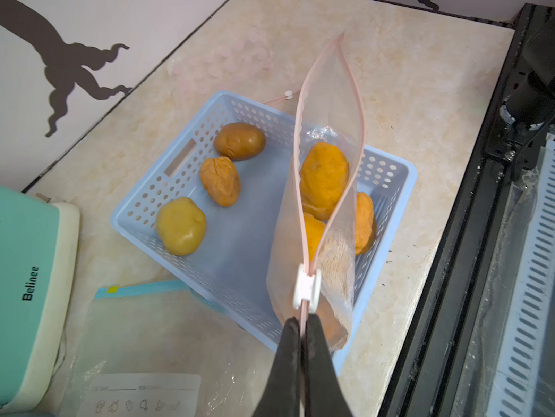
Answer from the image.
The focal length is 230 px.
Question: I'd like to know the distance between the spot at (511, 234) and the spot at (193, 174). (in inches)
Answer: They're about 19.4in apart.

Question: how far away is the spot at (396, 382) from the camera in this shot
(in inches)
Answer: Roughly 10.7in from the viewpoint.

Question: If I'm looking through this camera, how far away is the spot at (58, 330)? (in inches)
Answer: About 14.2in.

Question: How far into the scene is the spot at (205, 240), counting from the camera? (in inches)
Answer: That's 15.0in.

